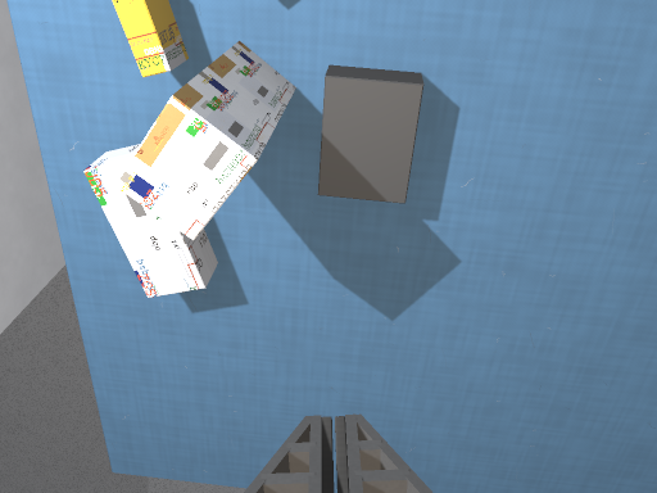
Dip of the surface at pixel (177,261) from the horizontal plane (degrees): 0
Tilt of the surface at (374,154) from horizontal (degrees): 0
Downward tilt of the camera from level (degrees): 59
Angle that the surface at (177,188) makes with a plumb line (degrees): 90
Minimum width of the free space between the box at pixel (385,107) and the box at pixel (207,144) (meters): 0.02
